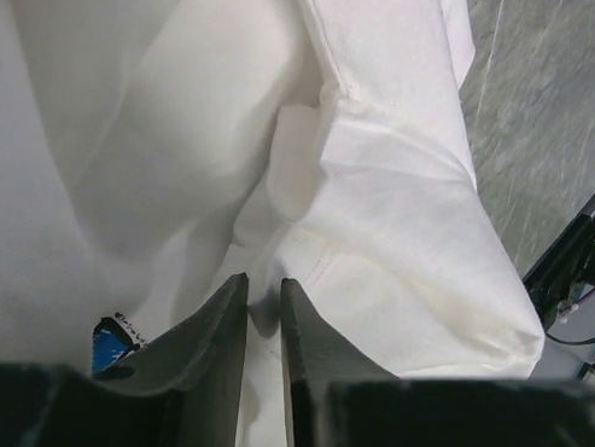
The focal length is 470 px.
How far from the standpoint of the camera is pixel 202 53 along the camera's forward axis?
0.463ft

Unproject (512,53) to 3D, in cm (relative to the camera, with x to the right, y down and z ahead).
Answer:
(13.8, -10.9, 30.8)

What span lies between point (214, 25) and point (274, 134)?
4.0 cm

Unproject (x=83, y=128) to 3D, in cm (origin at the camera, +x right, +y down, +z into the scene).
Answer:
(-5.9, -2.6, 12.9)

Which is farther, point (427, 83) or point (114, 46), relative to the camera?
point (427, 83)

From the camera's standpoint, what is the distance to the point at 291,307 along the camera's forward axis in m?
0.113

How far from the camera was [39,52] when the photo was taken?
11.5cm

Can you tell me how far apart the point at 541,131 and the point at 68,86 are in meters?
0.366

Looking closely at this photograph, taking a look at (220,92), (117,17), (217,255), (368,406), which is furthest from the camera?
(217,255)

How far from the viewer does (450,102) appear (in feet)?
0.541

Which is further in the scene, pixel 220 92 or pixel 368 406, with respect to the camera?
pixel 220 92

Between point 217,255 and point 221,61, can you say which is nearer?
point 221,61

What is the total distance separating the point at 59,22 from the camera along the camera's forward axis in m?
0.117

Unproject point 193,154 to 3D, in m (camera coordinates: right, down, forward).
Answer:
(-0.033, -0.022, 0.151)

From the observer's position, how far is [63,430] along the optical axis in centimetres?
3.1

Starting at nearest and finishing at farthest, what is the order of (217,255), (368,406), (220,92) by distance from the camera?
1. (368,406)
2. (220,92)
3. (217,255)

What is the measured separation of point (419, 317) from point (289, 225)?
0.062 m

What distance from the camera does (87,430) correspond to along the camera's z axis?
3.4cm

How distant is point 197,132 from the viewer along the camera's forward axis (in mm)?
146

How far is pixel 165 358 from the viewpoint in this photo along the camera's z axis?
0.081 m

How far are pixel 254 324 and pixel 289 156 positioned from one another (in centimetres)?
5.6

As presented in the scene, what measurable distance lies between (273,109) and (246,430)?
108 millimetres
